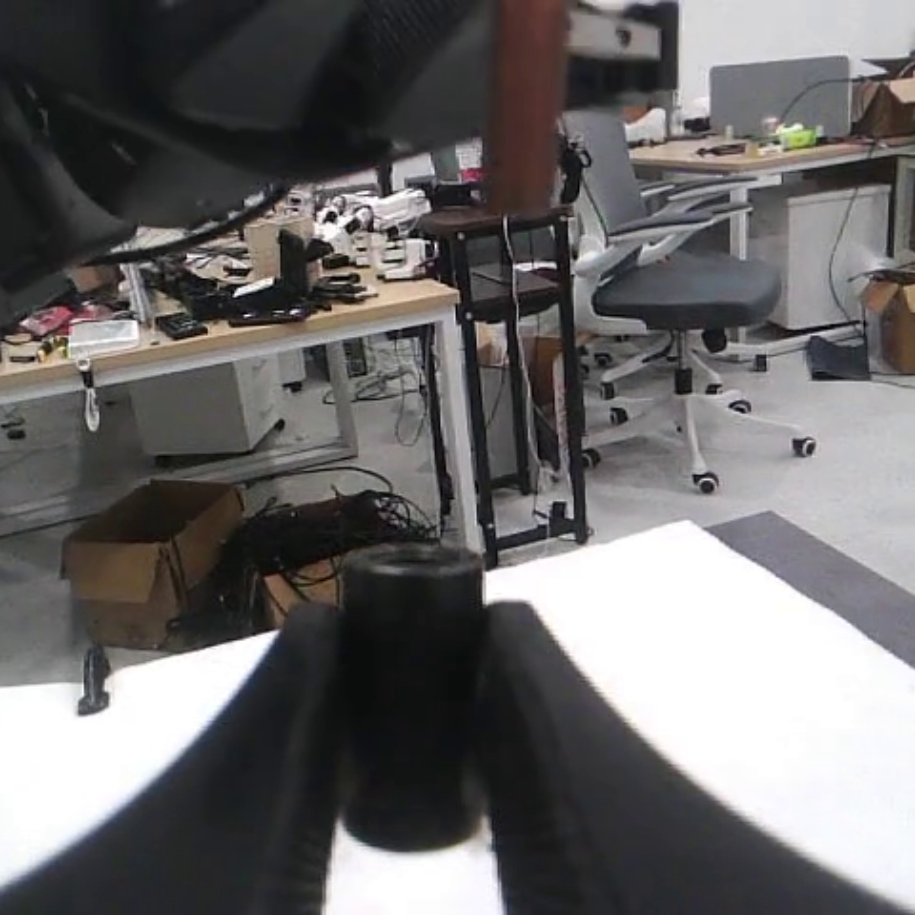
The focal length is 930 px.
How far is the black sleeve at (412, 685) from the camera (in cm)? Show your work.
True size: about 3.4 cm
Endpoints: (412, 544), (412, 851)
Apparent size = 851 - 544 = 307 px
Depth = focal length * true size / apparent size = 930 * 3.4 / 307 = 10.3 cm
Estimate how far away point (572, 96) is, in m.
0.21
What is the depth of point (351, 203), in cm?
210.8
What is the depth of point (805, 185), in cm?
347.6
